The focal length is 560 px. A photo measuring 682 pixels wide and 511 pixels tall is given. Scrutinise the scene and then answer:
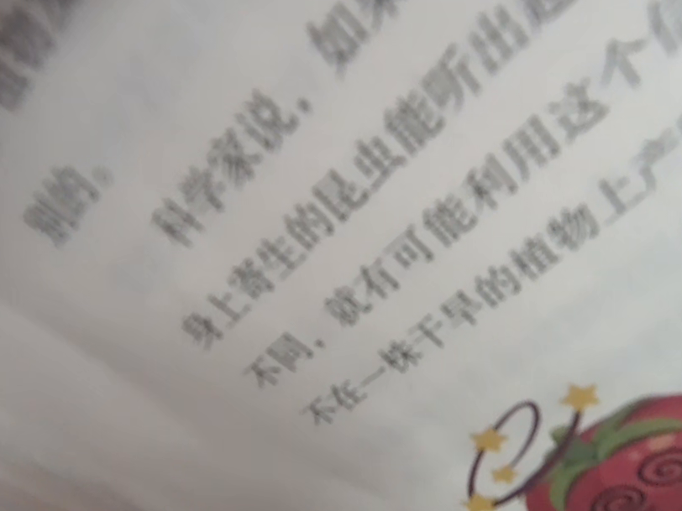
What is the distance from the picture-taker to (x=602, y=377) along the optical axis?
0.06 metres

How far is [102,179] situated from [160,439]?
0.107 ft

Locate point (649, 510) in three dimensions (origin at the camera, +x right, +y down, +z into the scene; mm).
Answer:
(45, 35, 74)

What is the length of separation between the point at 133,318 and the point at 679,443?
6.8cm

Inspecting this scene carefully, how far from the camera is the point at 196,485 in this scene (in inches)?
2.96

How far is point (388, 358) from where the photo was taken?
64 mm

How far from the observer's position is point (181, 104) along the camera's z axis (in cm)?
5.3

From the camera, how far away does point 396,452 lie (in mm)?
72

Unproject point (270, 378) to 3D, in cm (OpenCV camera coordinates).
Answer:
(-0.8, 1.4, 6.7)

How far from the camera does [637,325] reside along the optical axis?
0.193ft

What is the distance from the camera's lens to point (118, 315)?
0.06 metres

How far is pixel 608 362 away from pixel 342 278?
0.107ft

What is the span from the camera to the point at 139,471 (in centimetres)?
7.5

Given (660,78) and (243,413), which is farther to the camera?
(243,413)

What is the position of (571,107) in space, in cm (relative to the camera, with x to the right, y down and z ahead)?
(2.1, -1.2, 4.9)

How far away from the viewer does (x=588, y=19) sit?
47 millimetres

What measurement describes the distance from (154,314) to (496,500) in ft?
0.17

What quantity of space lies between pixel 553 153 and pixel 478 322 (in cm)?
1.9

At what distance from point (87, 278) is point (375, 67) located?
0.117 feet
